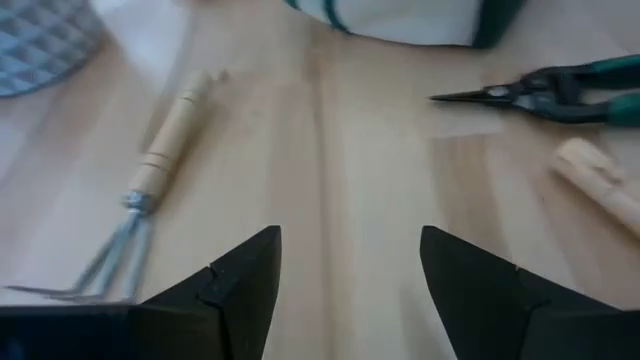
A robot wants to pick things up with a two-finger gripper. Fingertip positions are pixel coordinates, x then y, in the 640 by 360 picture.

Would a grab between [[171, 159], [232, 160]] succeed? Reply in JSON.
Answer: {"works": false, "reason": "finger_hits_object"}

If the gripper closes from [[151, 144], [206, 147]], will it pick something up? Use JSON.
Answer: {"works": true}

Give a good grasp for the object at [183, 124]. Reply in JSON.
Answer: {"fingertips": [[166, 106], [236, 110]]}

